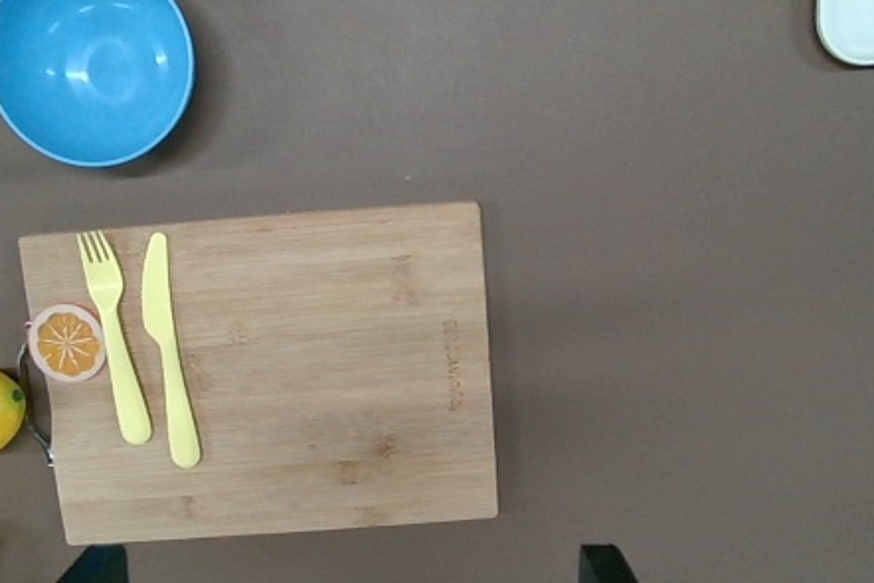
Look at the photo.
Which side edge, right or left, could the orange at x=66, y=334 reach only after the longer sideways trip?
right
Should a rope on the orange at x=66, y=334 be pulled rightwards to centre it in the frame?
yes
